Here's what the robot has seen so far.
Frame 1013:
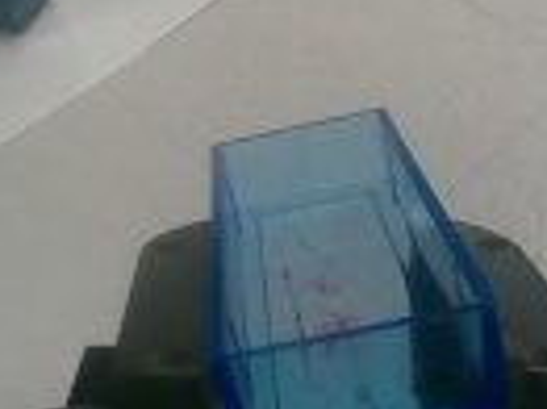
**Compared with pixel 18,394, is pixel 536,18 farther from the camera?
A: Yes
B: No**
A

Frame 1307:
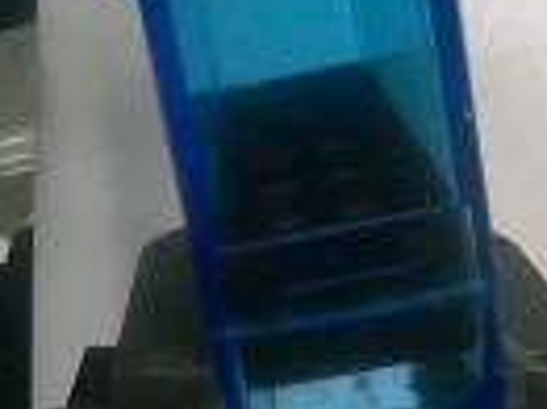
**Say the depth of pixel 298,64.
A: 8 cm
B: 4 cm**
A

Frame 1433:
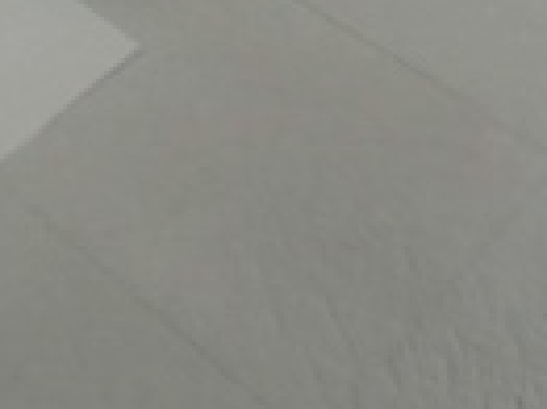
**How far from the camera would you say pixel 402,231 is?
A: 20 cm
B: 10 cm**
A

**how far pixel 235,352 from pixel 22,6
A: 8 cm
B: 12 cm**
B

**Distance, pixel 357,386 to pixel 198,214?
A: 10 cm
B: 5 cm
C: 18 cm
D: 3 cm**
B

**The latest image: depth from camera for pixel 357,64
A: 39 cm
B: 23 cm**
B

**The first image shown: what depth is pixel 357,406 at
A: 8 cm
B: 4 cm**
A

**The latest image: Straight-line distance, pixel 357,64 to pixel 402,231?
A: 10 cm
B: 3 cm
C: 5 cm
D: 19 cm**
C

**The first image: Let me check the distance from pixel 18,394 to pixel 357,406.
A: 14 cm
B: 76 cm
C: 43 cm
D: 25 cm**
A

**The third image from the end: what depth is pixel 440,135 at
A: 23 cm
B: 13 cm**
A

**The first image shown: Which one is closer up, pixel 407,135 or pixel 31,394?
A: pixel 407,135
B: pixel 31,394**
B

